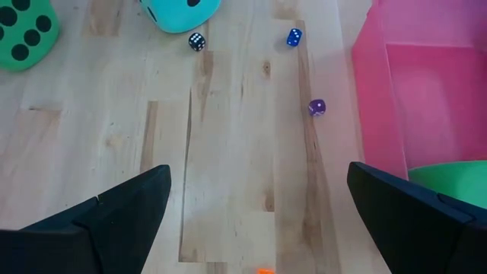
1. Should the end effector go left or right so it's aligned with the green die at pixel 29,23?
left
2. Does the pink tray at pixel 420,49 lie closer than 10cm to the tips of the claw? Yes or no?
no
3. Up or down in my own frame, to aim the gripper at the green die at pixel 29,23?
up
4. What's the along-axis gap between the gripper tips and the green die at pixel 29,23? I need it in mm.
167mm
